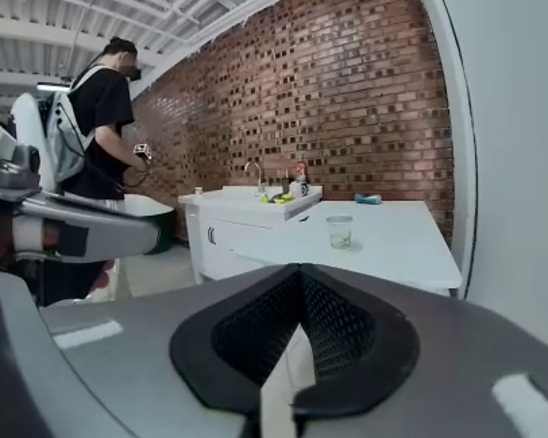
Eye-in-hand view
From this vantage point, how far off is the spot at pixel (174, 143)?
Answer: approximately 2.38 m
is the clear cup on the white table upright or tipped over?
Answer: the clear cup is standing upright.
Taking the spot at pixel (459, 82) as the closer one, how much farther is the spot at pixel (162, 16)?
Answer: approximately 0.90 m
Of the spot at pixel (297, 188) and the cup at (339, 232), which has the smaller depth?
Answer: the cup at (339, 232)
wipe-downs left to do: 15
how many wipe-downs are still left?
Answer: there are 15 wipe-downs left to do.
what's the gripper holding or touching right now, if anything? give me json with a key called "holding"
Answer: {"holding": null}
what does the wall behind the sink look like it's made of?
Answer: reddish-brown brick
